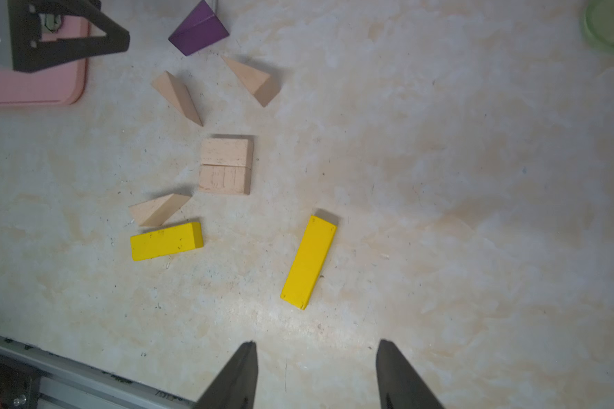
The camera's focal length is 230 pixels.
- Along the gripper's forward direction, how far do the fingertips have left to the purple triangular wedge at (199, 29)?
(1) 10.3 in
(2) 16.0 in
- 1
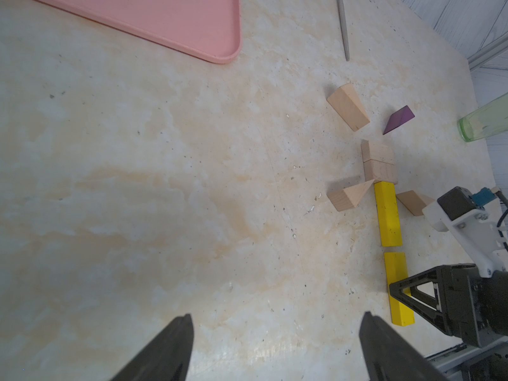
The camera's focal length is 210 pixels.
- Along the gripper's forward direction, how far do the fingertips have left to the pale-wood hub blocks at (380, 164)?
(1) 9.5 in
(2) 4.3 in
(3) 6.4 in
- 1
